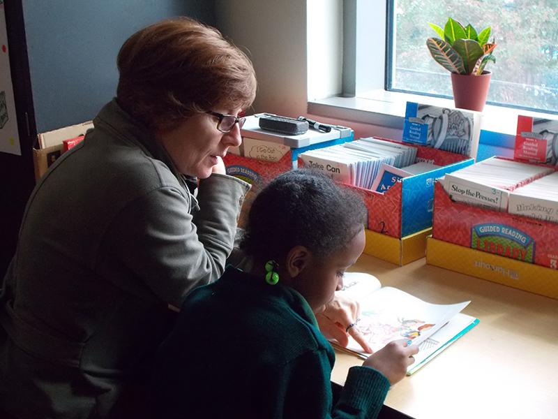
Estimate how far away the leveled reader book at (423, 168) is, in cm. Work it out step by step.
Endpoints: (401, 169), (440, 166)
Real size ≈ 9.9 cm
Size in the image = √((440 − 401)² + (169 − 166)²) = 39 px
Focal length ≈ 720 px
Distance from the camera = focal length × real size ÷ size in the image = 720 × 9.9 ÷ 39 = 182.8 cm
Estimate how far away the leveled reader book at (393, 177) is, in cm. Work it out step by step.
Endpoints: (393, 166), (379, 193)
Real size ≈ 7.3 cm
Size in the image = √((393 − 379)² + (193 − 166)²) = 30 px
Distance from the camera = focal length × real size ÷ size in the image = 720 × 7.3 ÷ 30 = 175.2 cm
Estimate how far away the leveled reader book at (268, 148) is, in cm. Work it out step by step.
Endpoints: (241, 144), (288, 152)
Real size ≈ 13.0 cm
Size in the image = √((288 − 241)² + (152 − 144)²) = 48 px
Distance from the camera = focal length × real size ÷ size in the image = 720 × 13.0 ÷ 48 = 195.0 cm
